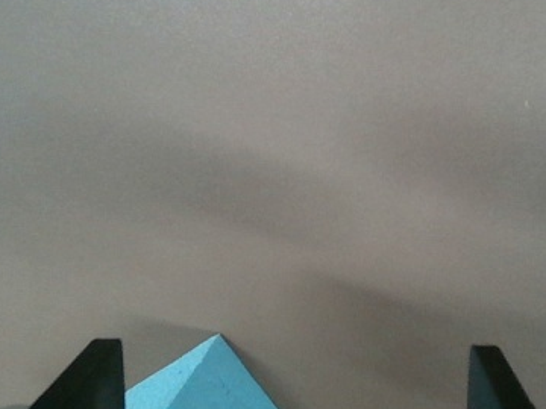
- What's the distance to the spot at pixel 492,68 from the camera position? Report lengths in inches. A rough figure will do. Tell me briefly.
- It's 9 inches away.
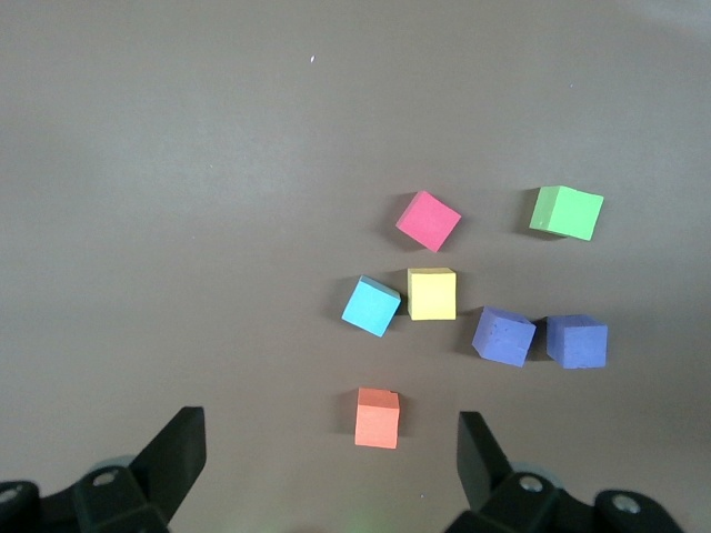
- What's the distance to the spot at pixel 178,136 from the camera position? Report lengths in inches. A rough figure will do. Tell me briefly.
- It's 24 inches away.
